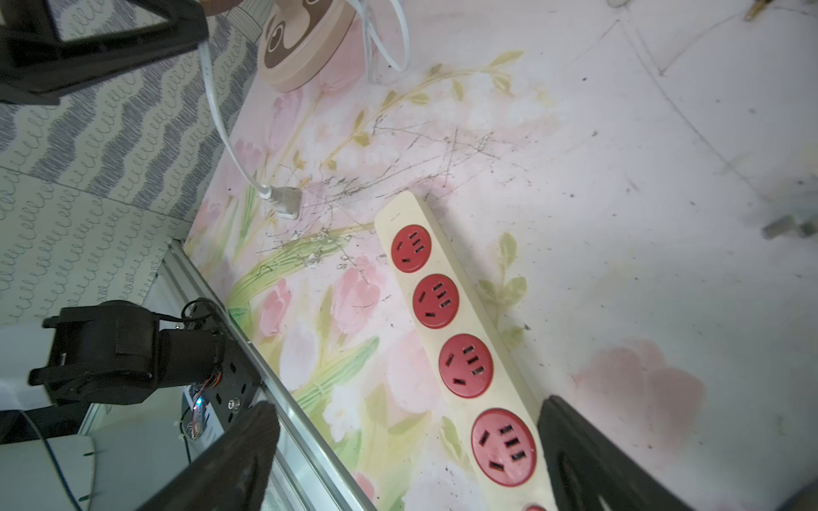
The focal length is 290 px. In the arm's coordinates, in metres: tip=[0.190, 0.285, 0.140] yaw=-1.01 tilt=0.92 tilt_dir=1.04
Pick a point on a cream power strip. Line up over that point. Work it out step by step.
Cream power strip: at (495, 409)
Spot straight below the gripper: (490, 386)
Offset right in the image ≈ 0.002 m
Offset up in the image ≈ -0.012 m
Image right, in the arm's axes = (cos(yaw), sin(yaw)) = (cos(-1.01), sin(-1.01)) = (0.532, -0.847)
Image up, in the arm's axes = (-sin(yaw), cos(yaw)) = (0.847, 0.532)
Move = offset right × image right + offset up × image up = 0.002 × (0.532, -0.847) + (-0.012) × (0.847, 0.532) = (-0.009, -0.008) m
Goal = tip + move = (0.190, 0.285) + (-0.009, -0.008) = (0.181, 0.277) m
Length of the move = √((-0.009)² + (-0.008)²) = 0.012 m
Lined up already (within 0.02 m)? 0.012 < 0.02, so yes
